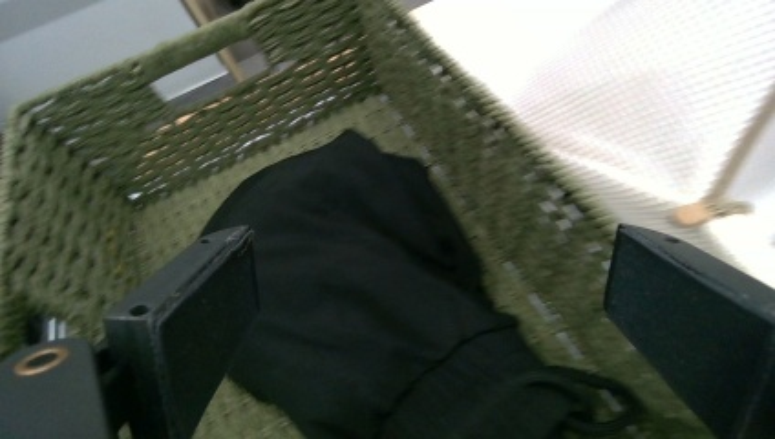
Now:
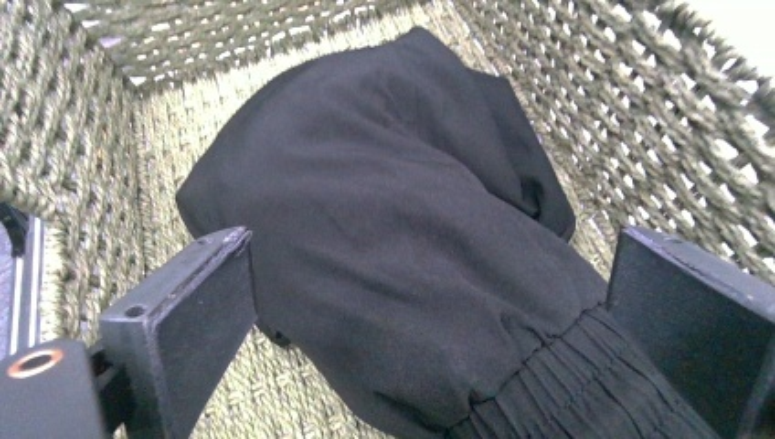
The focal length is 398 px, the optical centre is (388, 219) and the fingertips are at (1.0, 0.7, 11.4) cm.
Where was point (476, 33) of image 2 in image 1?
[405, 120]
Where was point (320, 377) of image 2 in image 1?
[294, 424]
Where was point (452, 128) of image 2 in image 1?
[377, 208]
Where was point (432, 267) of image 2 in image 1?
[348, 322]
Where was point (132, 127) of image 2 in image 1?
[132, 235]
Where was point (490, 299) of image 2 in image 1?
[389, 339]
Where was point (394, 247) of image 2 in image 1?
[322, 311]
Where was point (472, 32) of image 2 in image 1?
[401, 119]
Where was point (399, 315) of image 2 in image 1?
[323, 360]
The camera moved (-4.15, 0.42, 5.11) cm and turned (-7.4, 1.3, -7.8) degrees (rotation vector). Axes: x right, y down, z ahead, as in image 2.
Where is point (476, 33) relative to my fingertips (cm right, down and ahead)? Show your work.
Match in image 1: (405, 120)
Lens distortion: small
Corrected for the turn = (405, 120) rotated by (7.4, -1.3, 7.8) degrees = (414, 66)
Shift in x = 414 − 476 = -62 px
Pixels from centre = 414 − 388 = 26 px
Depth = (focal length × move right − pixels from centre × move ahead) ÷ shift = (398 × (-4.15) − 26 × 5.11) ÷ (-62) = (-1651.7 − 132.86) ÷ (-62) = -1784.56 ÷ (-62) = 28.8 cm
Right of the camera = (x − centre x) × depth ÷ focal length = (476 − 388) × 28.8 ÷ 398 = 6.4 cm
Down from the camera = (y − centre y) × depth ÷ focal length = (33 − 219) × 28.8 ÷ 398 = -13.5 cm
Offset = (right, down, depth) − fingertips = (6.4, -13.5, 28.8) − (1.0, 0.7, 11.4) = (5.4, -14.2, 17.4) cm
Between the fingers? no
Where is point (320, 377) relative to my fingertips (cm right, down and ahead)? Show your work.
Match in image 1: (294, 424)
Lens distortion: small
Corrected for the turn = (294, 424) rotated by (7.4, -1.3, 7.8) degrees = (267, 350)
Shift in x = 267 − 320 = -53 px
Pixels from centre = 267 − 388 = -121 px
Depth = (focal length × move right − pixels from centre × move ahead) ÷ shift = (398 × (-4.15) − (-121) × 5.11) ÷ (-53) = (-1651.7 − (-618.31)) ÷ (-53) = -1033.39 ÷ (-53) = 19.5 cm
Right of the camera = (x − centre x) × depth ÷ focal length = (320 − 388) × 19.5 ÷ 398 = -3.3 cm
Down from the camera = (y − centre y) × depth ÷ focal length = (377 − 219) × 19.5 ÷ 398 = 7.7 cm
Offset = (right, down, depth) − fingertips = (-3.3, 7.7, 19.5) − (1.0, 0.7, 11.4) = (-4.3, 7.0, 8.1) cm
Between the fingers? no
